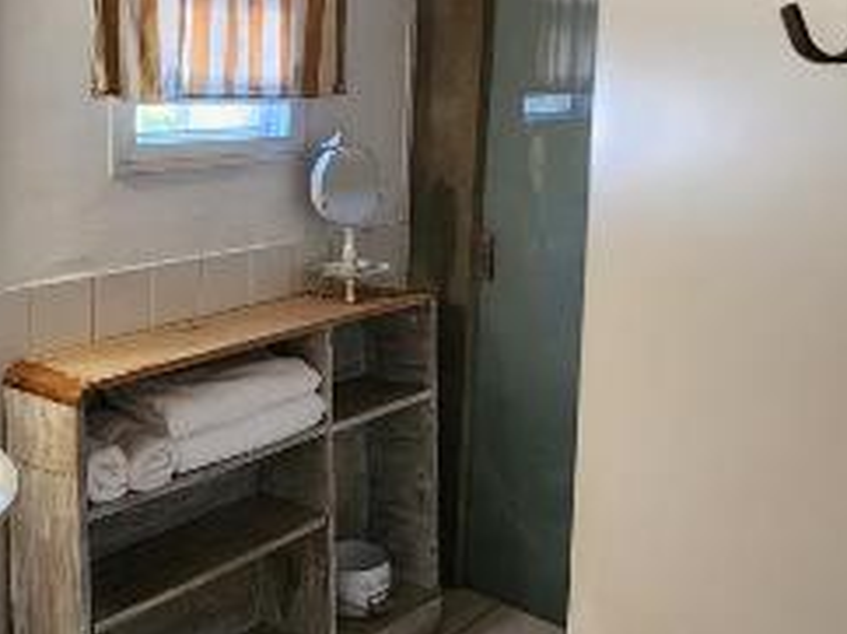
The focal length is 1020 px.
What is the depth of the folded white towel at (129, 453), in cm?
189.0
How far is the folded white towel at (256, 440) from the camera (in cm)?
207.0
